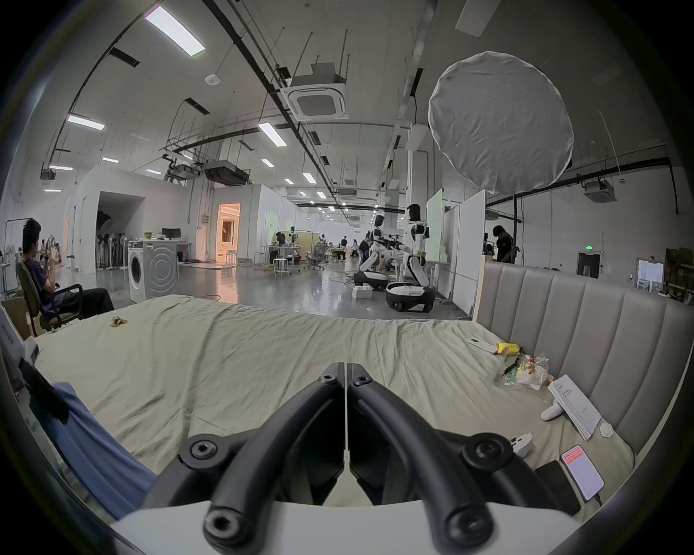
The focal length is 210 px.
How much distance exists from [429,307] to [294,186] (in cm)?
690.0

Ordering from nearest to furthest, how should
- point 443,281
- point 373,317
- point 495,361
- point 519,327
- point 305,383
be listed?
point 305,383
point 495,361
point 519,327
point 373,317
point 443,281

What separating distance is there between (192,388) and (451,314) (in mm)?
3009

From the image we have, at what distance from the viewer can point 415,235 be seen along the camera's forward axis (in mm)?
2670

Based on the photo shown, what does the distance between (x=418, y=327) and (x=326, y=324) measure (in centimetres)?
43.9

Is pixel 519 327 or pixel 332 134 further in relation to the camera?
pixel 332 134

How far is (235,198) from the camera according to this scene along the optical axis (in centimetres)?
643.8

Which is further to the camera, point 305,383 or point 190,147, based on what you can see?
point 190,147

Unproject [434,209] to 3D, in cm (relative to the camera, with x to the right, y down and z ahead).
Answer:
(180.0, -141.8, 385.9)

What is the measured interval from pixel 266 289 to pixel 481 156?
150.19 inches

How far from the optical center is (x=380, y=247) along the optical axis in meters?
3.881

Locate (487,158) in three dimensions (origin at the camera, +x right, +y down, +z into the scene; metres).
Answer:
(0.776, -0.664, 0.835)

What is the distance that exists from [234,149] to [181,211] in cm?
303.1

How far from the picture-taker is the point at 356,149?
21.016 feet

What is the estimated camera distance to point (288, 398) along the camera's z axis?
413mm

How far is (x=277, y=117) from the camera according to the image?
149.34 inches

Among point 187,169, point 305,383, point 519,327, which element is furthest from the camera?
point 187,169

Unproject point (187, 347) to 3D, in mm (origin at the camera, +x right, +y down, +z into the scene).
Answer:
(-537, 233, 527)

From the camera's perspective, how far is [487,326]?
2.852 feet

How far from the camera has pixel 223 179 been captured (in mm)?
5813

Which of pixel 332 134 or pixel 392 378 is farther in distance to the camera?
pixel 332 134

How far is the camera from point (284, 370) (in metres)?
0.523

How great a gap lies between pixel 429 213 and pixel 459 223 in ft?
3.631
